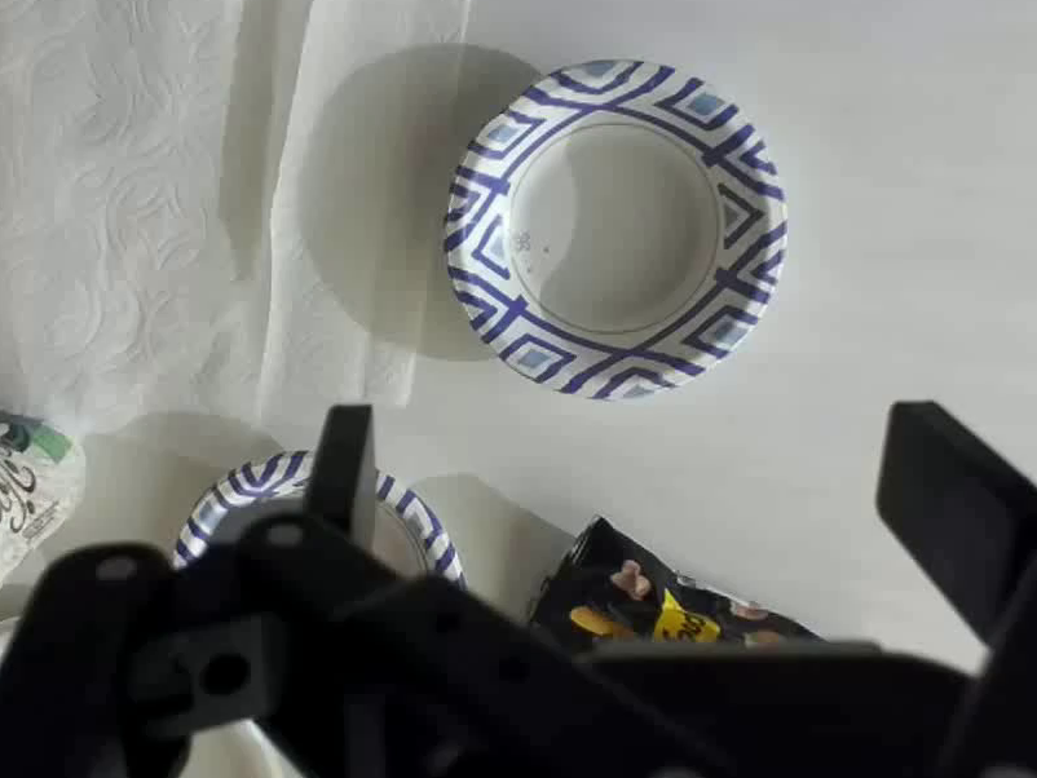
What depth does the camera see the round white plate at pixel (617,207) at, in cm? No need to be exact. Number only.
45
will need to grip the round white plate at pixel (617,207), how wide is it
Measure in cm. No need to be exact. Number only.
15
